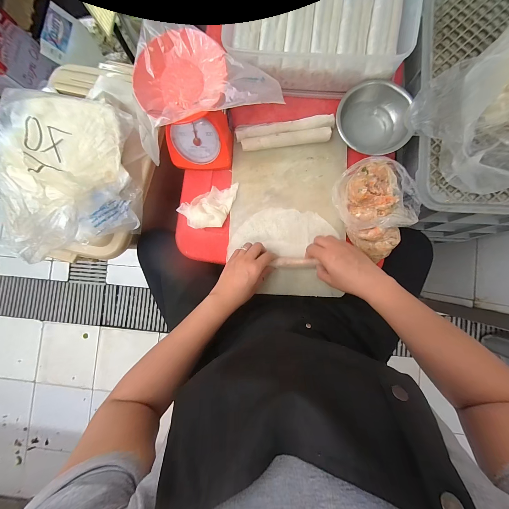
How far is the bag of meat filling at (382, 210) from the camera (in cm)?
44.9
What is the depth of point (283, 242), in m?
0.468
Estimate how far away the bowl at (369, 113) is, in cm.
47.7
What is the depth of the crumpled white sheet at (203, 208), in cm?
51.4
